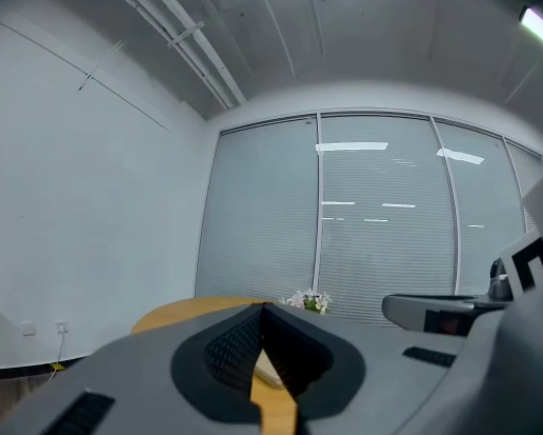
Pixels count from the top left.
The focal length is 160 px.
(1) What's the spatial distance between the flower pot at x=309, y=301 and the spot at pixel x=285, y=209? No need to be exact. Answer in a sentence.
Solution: As the crow flies, the flower pot at x=309, y=301 to the spot at pixel x=285, y=209 is 73 cm.
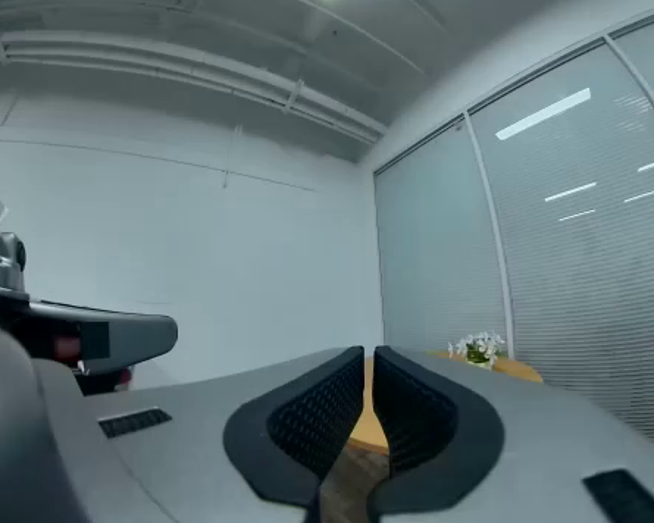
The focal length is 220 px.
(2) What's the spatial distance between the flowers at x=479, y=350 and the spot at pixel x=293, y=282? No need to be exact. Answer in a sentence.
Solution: As the crow flies, the flowers at x=479, y=350 to the spot at pixel x=293, y=282 is 134 cm.
